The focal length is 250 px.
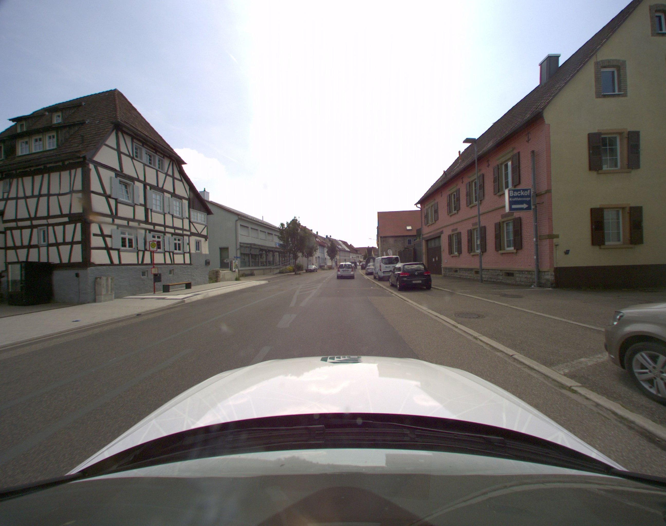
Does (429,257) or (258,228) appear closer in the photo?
(429,257)

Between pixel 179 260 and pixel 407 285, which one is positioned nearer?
pixel 407 285

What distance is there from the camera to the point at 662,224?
405 inches

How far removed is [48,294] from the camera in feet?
37.6

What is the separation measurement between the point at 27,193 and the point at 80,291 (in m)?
5.77

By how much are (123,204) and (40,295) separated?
5326 mm

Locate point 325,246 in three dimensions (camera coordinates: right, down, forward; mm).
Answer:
(-3704, -4401, 75946)

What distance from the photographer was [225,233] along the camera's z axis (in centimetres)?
3305

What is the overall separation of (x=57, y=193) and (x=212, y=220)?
2182 centimetres

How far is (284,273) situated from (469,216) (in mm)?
31836

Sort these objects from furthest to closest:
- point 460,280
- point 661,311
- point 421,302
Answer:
point 460,280 > point 421,302 > point 661,311

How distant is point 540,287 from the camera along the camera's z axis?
10.8 metres

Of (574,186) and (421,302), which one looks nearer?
(421,302)

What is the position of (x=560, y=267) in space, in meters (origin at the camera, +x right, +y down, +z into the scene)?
(9.23, 0.26, 10.35)

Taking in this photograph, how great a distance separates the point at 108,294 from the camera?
12.0m

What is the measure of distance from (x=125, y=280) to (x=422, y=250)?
918 inches

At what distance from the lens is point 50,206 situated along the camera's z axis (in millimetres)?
11789

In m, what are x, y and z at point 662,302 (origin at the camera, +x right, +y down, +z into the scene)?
(3.34, 0.42, 2.56)

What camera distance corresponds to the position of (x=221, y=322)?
6.76 m

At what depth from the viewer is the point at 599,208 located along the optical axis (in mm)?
10313

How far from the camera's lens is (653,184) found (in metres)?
10.3

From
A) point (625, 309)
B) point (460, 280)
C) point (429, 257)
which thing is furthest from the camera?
point (429, 257)

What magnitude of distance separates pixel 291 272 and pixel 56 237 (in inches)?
1357
